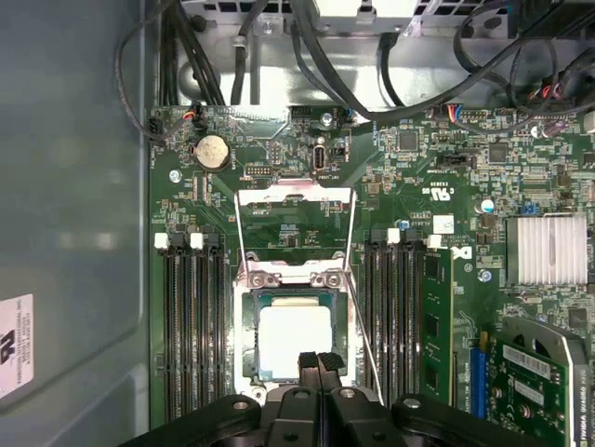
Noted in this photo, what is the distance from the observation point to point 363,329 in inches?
8.98

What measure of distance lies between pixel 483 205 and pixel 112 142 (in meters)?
0.21

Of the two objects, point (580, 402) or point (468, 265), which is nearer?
point (580, 402)

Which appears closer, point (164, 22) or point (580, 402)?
point (580, 402)

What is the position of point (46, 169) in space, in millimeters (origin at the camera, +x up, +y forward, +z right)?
(21, 135, -92)

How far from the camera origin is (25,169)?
12.3 centimetres

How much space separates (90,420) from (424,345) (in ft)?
0.59

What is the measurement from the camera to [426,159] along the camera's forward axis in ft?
0.77

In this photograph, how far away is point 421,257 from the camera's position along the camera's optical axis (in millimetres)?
225

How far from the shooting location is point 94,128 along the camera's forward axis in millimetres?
169

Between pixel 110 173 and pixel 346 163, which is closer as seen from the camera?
pixel 110 173

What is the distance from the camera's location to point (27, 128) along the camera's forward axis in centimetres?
12.4

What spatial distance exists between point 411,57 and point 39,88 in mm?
216

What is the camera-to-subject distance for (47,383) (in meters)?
0.14

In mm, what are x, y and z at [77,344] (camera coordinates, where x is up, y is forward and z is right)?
(-49, 155, -92)

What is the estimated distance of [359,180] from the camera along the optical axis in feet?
0.76

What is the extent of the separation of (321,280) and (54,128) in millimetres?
155
